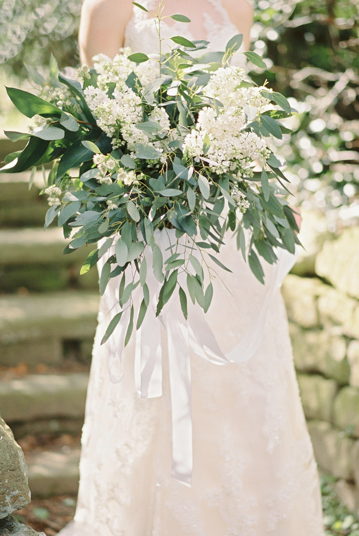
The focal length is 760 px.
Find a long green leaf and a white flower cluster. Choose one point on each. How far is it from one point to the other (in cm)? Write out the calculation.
Long green leaf: at (32, 104), depth ≈ 162.8 cm
White flower cluster: at (123, 115), depth ≈ 162.0 cm
Difference across the image ≈ 19.9 cm
Depth difference = 162.8 − 162.0 = 0.8 cm
Straight-line distance = √(difference across the image² + depth difference²) = √(19.9² + 0.8²) = 19.9 cm
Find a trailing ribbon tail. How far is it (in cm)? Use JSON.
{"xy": [180, 398], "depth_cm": 189.1}
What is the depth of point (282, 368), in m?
2.14
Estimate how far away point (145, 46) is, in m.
2.01
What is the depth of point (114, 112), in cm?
160.9
